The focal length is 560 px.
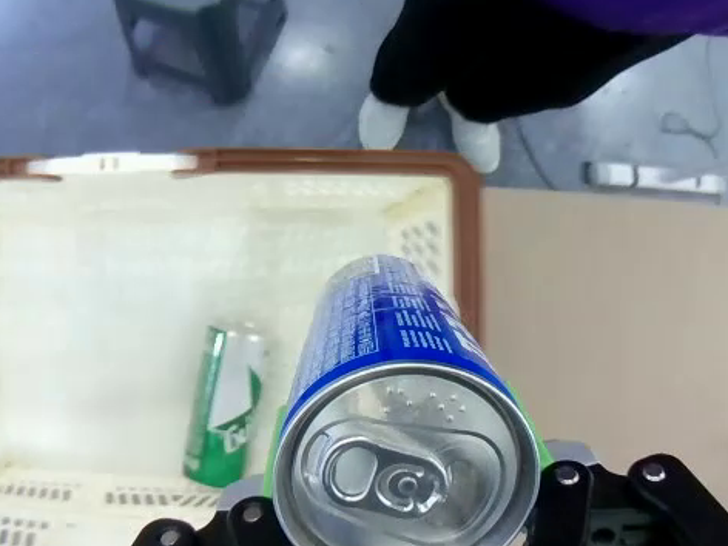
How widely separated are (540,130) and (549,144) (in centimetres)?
4.4

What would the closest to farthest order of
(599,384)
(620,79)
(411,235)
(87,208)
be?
(411,235) < (87,208) < (599,384) < (620,79)

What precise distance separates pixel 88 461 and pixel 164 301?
166 mm

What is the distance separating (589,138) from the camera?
55.54 inches

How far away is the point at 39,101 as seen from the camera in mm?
1249

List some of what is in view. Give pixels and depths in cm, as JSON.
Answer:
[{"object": "green can", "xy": [227, 403], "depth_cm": 41.4}]

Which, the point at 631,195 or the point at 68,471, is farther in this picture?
the point at 631,195

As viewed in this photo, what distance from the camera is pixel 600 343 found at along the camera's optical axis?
514mm

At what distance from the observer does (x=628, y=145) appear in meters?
1.426

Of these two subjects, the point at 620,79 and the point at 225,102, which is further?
the point at 620,79

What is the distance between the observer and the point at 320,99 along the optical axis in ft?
4.421

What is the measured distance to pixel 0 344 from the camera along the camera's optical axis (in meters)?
0.431

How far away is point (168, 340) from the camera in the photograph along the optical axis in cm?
45.5

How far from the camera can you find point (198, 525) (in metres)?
0.363

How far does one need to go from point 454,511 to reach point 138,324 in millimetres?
409

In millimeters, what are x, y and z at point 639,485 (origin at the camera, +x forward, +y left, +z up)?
(97, -55, -42)

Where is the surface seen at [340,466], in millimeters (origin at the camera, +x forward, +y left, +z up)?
(98, 4, -35)

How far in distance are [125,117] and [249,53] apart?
0.348m
